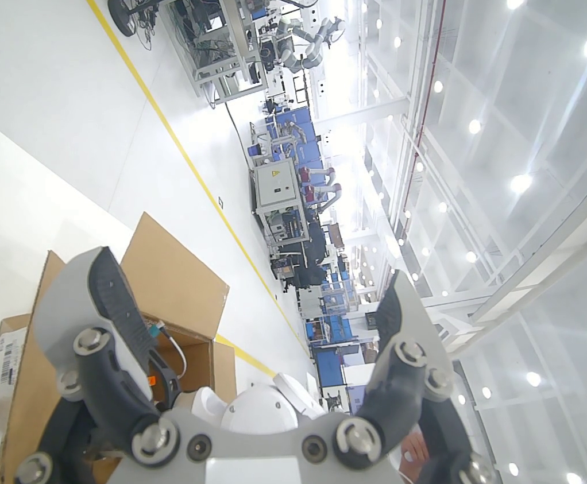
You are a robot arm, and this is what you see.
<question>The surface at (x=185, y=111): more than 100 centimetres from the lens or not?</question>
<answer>Yes.</answer>
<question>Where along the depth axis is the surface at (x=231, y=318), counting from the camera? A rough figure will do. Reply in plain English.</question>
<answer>274 centimetres, roughly.</answer>
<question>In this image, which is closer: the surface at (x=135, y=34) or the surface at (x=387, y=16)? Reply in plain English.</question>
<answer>Going with the surface at (x=135, y=34).</answer>
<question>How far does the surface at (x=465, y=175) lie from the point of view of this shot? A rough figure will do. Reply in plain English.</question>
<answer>It's about 588 centimetres away.</answer>
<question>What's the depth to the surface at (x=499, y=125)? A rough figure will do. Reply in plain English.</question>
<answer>I'd say 494 centimetres.</answer>
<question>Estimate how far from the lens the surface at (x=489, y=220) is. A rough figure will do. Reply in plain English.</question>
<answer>Depth: 567 centimetres.</answer>
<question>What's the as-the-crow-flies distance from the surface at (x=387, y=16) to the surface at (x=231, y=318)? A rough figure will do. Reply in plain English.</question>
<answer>About 738 centimetres apart.</answer>
